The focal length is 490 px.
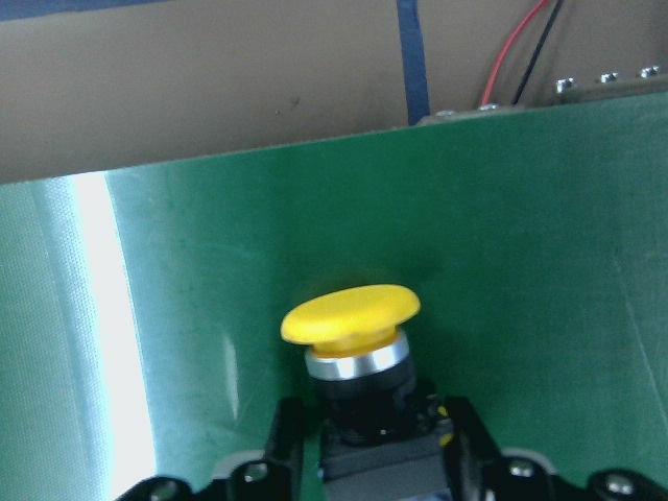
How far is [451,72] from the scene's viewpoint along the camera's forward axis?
222 millimetres

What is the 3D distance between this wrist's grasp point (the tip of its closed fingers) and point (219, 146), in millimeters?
140

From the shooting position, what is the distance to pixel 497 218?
15.6 cm

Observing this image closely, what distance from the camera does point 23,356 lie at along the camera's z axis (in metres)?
0.157

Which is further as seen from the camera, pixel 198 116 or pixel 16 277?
pixel 198 116

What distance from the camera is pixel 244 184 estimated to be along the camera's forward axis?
154 mm

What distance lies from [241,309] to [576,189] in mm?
114

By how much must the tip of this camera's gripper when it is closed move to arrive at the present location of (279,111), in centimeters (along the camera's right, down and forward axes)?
(-3.8, -12.2, 6.3)

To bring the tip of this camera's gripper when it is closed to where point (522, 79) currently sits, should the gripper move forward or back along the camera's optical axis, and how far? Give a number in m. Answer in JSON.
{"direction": "forward", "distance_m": 0.062}

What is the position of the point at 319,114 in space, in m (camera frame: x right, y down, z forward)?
(-0.007, -0.063, 0.223)

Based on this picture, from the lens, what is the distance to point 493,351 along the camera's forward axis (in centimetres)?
15.8

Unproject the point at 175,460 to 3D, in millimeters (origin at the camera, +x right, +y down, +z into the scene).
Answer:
(-52, 69, 159)

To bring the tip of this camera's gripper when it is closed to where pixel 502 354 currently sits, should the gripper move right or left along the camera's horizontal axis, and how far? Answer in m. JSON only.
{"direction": "right", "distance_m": 0.042}

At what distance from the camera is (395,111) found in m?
0.223

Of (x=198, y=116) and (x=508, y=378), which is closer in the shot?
(x=508, y=378)

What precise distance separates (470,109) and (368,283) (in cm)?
11.3

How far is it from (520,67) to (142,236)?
0.180 metres

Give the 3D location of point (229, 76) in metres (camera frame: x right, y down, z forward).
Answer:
(-0.049, -0.080, 0.222)

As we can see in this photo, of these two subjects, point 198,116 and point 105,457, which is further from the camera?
point 198,116

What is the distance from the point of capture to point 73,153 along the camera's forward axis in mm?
224

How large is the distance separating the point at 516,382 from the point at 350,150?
0.093m

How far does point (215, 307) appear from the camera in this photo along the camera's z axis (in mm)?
157

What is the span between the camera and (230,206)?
15.5 cm

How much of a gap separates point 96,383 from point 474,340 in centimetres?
12.4

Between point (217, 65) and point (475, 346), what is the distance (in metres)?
0.165
